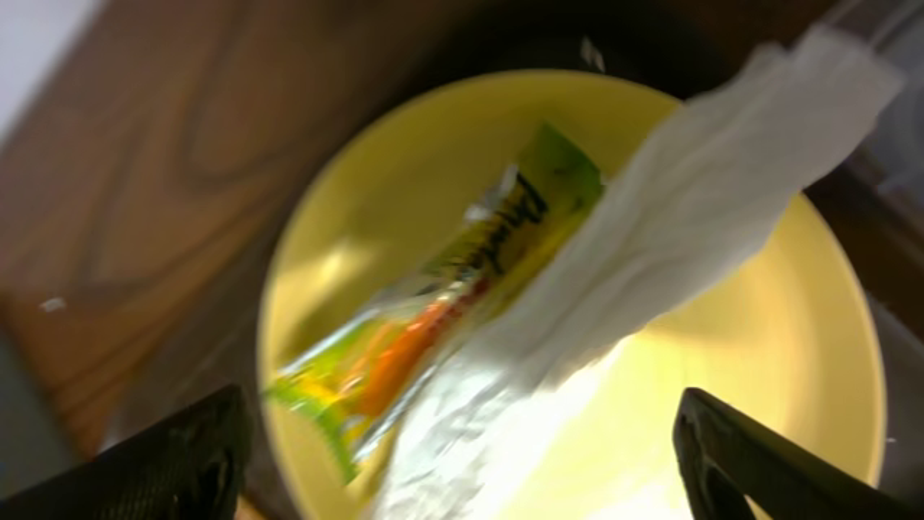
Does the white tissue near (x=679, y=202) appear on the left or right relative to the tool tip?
Right!
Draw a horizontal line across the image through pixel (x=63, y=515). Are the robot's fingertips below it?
No.
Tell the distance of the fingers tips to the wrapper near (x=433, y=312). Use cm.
That's about 6 centimeters.
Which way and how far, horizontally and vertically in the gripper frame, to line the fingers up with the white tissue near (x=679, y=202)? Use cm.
Move 5 centimeters to the right and 4 centimeters up.
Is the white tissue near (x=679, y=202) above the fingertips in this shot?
Yes.
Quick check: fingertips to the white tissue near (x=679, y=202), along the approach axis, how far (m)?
Around 0.04 meters to go.
